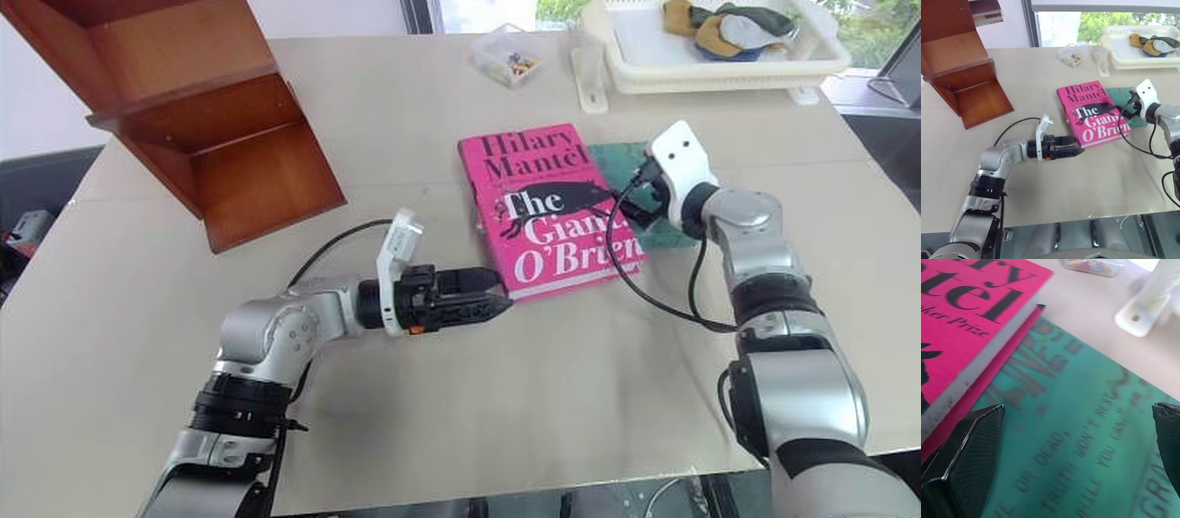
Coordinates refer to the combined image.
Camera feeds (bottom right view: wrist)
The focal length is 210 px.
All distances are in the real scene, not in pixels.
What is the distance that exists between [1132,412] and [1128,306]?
0.552 ft

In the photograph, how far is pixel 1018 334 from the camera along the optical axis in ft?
0.451

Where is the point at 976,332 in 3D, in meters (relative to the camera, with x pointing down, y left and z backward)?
(-0.027, 0.035, -0.102)

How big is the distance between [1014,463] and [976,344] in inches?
2.21

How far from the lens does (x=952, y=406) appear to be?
0.292 feet

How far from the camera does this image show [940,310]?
10.6 cm

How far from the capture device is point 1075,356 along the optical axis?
5.35 inches

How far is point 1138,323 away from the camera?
0.740ft

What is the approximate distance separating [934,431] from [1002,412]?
28 mm

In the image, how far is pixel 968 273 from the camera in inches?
5.18

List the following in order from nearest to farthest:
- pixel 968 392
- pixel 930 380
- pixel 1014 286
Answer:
pixel 930 380 → pixel 968 392 → pixel 1014 286

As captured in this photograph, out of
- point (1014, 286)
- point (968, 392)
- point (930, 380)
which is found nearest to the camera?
point (930, 380)

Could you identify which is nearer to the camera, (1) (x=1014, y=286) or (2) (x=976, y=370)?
(2) (x=976, y=370)

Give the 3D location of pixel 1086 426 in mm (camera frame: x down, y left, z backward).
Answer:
(20, -19, -111)

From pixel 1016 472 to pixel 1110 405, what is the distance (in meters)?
0.063

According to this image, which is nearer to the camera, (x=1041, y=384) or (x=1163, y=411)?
(x=1163, y=411)

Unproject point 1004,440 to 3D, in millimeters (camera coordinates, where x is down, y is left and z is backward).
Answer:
(24, 21, -99)

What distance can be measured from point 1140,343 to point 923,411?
20.1 cm

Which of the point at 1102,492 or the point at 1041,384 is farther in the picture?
the point at 1041,384

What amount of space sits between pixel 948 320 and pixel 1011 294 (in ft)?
0.134

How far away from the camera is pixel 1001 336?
11.2cm

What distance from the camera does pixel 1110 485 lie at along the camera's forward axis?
9.7 cm

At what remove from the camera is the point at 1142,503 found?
9.5cm
